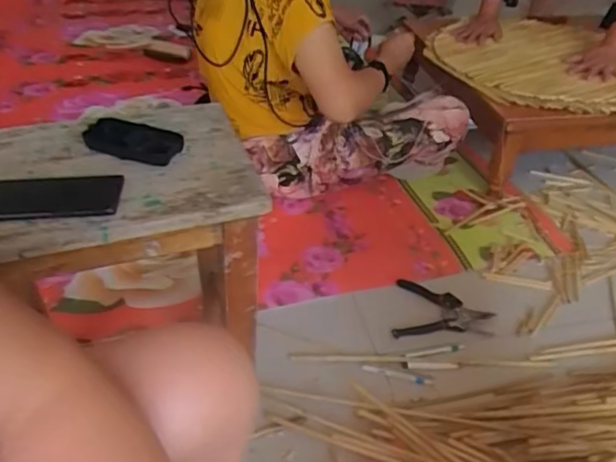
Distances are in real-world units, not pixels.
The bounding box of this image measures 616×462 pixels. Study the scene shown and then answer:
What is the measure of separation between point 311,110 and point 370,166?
18.4 centimetres

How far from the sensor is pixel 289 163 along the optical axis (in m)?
1.28

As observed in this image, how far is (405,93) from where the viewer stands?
181.9 centimetres

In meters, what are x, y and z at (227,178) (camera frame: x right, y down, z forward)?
(-0.091, -0.059, 0.640)

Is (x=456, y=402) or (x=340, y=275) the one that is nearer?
(x=456, y=402)

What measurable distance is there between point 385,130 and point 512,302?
45.4 centimetres

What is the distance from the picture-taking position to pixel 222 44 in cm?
114.6

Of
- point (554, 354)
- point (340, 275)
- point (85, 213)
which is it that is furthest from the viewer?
point (340, 275)

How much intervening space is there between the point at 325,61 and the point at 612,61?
834 mm

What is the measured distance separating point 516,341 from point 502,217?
0.37 m

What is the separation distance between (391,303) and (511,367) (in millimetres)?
246

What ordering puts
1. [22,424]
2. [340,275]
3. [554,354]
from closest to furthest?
1. [22,424]
2. [554,354]
3. [340,275]

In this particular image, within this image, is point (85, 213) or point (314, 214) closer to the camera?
point (85, 213)

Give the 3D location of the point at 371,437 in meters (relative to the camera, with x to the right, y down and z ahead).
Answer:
(0.097, 0.317, 0.868)

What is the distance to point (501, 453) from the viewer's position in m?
0.85

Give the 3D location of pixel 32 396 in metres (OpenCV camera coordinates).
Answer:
(-0.141, 0.085, 0.289)

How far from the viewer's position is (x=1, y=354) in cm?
27.6

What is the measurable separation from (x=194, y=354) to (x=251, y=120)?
92.2 centimetres

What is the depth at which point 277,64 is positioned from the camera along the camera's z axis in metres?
1.11

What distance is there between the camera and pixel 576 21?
1800 mm

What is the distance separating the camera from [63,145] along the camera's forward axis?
0.67 m

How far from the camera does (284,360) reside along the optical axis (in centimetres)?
99.3

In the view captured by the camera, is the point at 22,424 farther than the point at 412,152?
No
